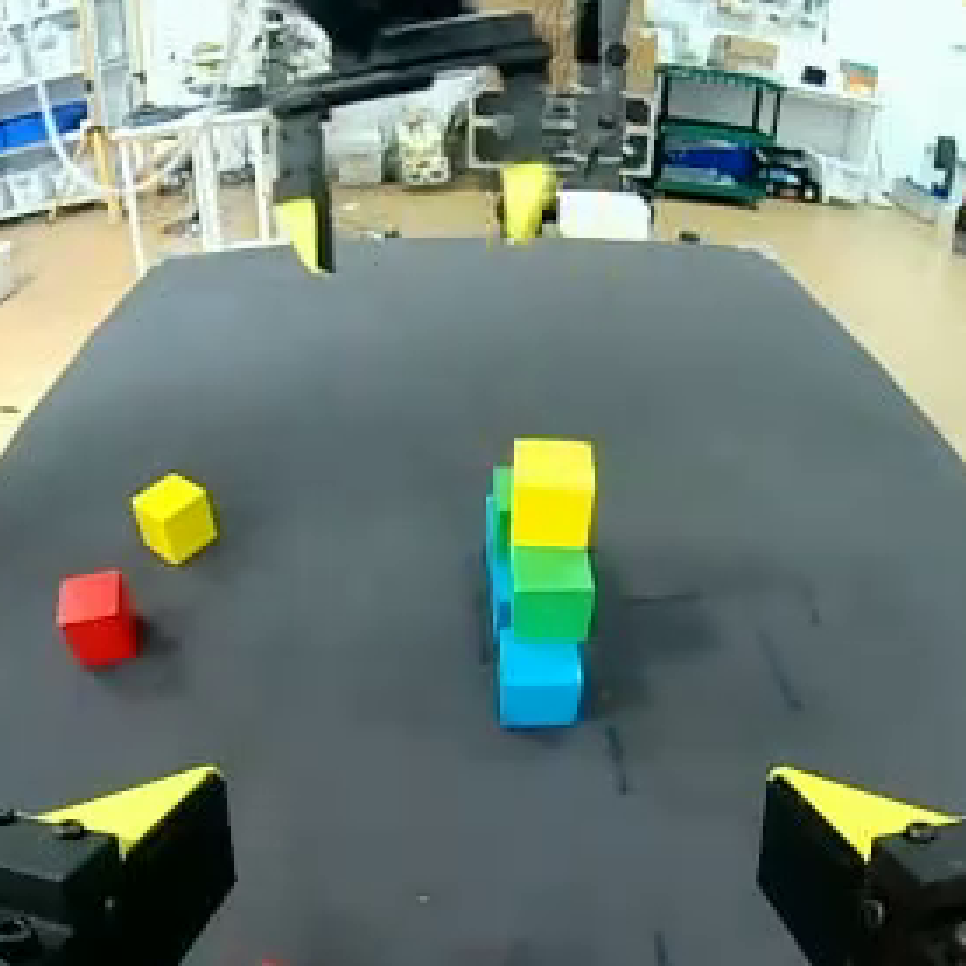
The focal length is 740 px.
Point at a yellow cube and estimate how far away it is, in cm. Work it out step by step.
Location: (551, 502)
Edge pixels: (554, 442), (554, 544)
Size in pixels = 544 − 442 = 102 px
Actual size ≈ 3.9 cm
Distance = focal length × actual size / size in pixels = 740 × 3.9 / 102 = 28.3 cm
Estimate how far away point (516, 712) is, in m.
0.29
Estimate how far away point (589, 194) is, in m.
2.44
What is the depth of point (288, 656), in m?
0.31
